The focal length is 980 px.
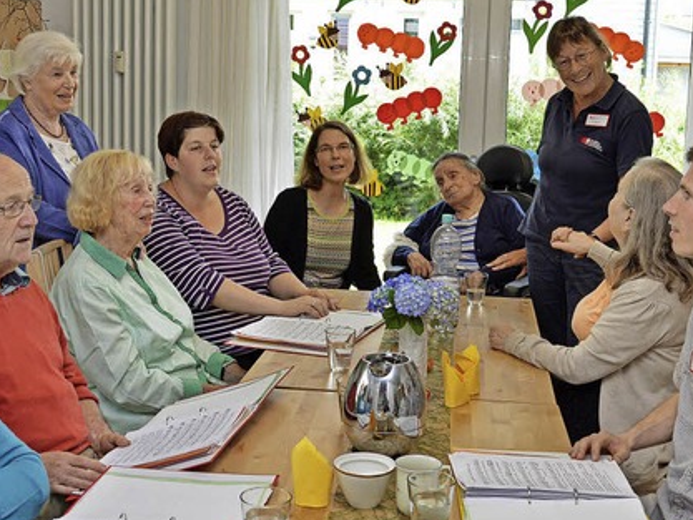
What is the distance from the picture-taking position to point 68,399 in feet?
7.07

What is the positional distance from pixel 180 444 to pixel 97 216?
0.89 m

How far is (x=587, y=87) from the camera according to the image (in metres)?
3.71

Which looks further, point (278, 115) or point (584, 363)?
point (278, 115)

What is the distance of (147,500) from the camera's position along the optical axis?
5.25ft

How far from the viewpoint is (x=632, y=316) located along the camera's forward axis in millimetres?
2372

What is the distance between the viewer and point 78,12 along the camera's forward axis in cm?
515

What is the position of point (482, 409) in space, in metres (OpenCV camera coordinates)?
(0.30, 0.33, 2.16)

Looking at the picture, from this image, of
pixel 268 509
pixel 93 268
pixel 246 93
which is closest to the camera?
pixel 268 509

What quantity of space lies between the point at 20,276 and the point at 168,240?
101 cm

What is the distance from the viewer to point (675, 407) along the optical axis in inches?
86.7

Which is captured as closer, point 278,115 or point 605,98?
point 605,98

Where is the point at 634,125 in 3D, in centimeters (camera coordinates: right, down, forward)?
(106, -50, 361)

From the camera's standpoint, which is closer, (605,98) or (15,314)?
(15,314)

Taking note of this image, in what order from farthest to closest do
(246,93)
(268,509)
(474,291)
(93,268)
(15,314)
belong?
(246,93)
(474,291)
(93,268)
(15,314)
(268,509)

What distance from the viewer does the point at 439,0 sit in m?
5.43

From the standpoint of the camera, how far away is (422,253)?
13.9 ft

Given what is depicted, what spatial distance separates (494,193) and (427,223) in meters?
0.32

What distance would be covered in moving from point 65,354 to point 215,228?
1.14 m

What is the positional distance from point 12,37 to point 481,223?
93.1 inches

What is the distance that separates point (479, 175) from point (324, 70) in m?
1.67

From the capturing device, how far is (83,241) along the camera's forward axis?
256 cm

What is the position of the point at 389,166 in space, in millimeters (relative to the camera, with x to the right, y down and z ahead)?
(248, -533, 5615)
